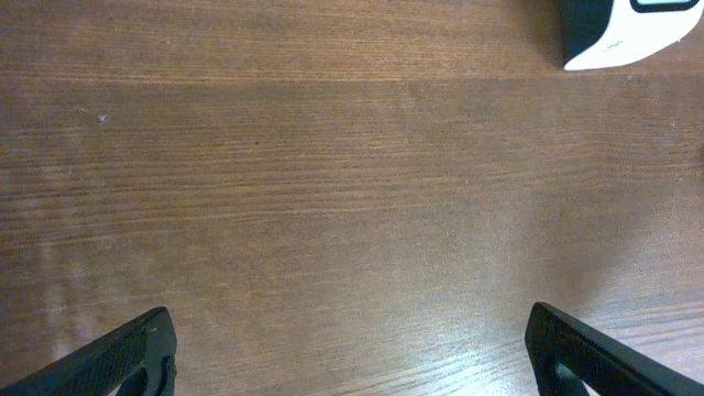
1. What distance separates pixel <290, 211> from the camera?
277 millimeters
2. Looking at this photo, what's the depth of pixel <536, 191>?
327 millimeters
3. Which would the camera see as farther away: pixel <250, 75> or pixel <519, 194>?
pixel <519, 194>
4. Please compare pixel <351, 242> and pixel <647, 191> and say which is nearer to the camera.
pixel <351, 242>
5. Pixel <647, 191> and pixel <284, 206>: distance?
361 millimeters
6. depth from camera for pixel <284, 206>
276 millimeters
